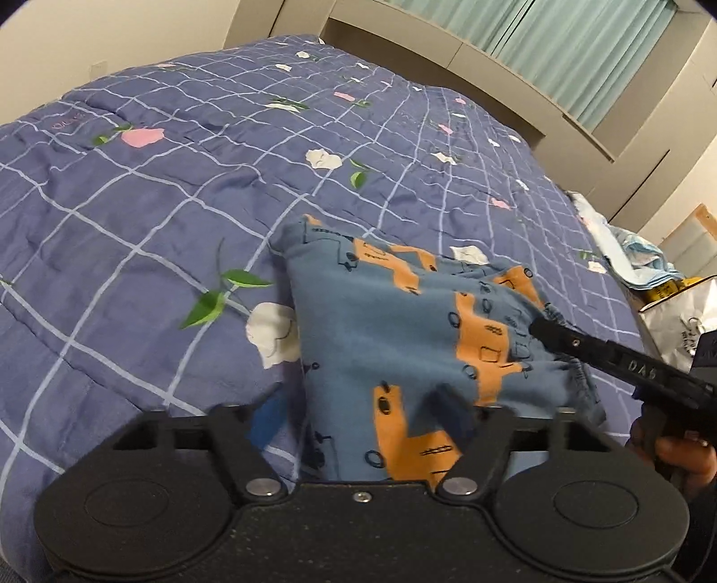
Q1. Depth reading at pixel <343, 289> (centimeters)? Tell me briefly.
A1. Roughly 17.6 centimeters.

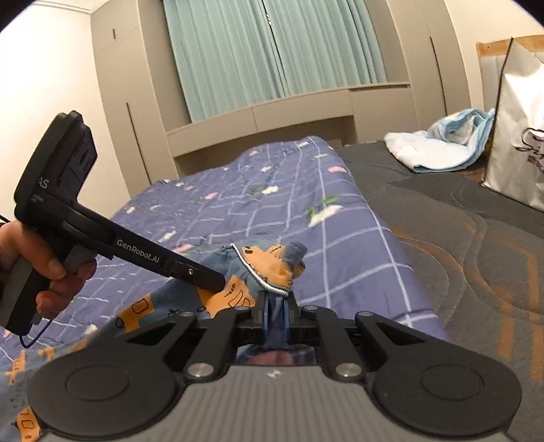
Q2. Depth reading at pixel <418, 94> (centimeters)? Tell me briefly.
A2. Roughly 135.0 centimeters.

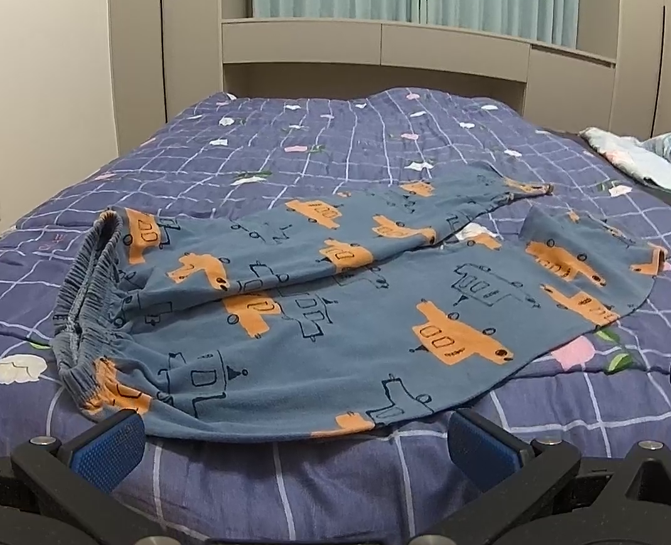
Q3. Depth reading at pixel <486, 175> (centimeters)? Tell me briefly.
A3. Roughly 68.8 centimeters.

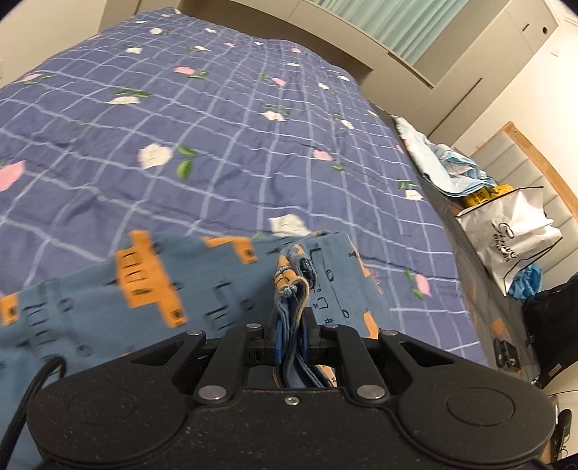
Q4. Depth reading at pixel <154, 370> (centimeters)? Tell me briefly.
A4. Roughly 6.7 centimeters.

